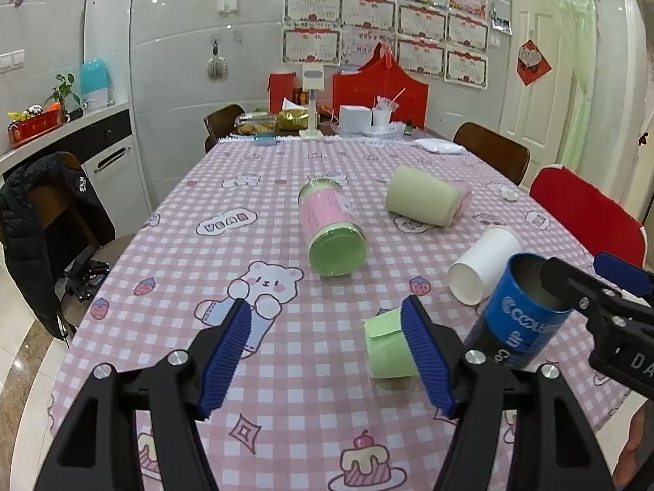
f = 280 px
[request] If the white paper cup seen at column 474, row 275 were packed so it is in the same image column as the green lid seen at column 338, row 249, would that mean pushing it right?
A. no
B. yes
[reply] A. no
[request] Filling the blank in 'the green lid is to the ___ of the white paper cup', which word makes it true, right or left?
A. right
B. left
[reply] B. left
